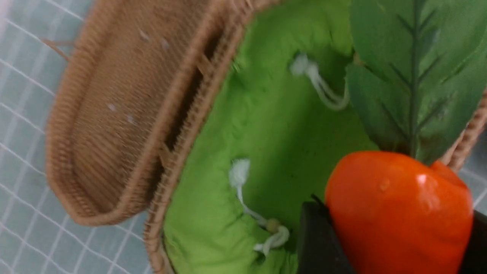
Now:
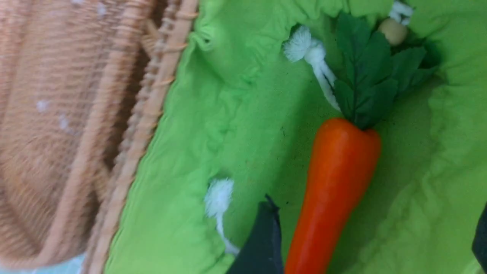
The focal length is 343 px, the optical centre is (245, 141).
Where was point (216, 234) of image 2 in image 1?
[237, 200]
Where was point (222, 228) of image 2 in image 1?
[241, 196]
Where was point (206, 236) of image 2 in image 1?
[229, 200]
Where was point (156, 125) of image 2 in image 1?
[206, 116]
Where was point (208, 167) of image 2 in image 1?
[232, 150]
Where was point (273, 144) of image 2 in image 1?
[280, 132]
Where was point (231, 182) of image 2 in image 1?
[248, 161]
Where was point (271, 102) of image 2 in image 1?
[278, 102]
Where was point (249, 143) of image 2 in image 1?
[262, 132]
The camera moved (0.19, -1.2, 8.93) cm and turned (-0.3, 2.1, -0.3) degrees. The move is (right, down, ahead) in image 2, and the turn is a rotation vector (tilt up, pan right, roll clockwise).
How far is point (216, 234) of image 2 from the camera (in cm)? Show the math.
In image 1: (237, 200)
Lens distortion: small
Corrected for the turn = (237, 200) rotated by (0.3, -2.1, 0.3) degrees = (224, 198)
Parallax in y = 198 - 234 = -36 px
Pixels from centre = 198 - 141 = 57 px
Depth = (focal length · move down - pixels from centre · move ahead) / parallax = (343 · (-1.2) - 57 · 8.93) / (-36) = (-411.6 - 509.01) / (-36) = -920.61 / (-36) = 25.6 cm
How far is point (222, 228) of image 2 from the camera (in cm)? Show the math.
In image 1: (241, 196)
Lens distortion: small
Corrected for the turn = (241, 196) rotated by (0.3, -2.1, 0.3) degrees = (228, 194)
Parallax in y = 194 - 228 = -34 px
Pixels from centre = 194 - 141 = 53 px
Depth = (focal length · move down - pixels from centre · move ahead) / parallax = (343 · (-1.2) - 53 · 8.93) / (-34) = (-411.6 - 473.29) / (-34) = -884.89 / (-34) = 26.0 cm
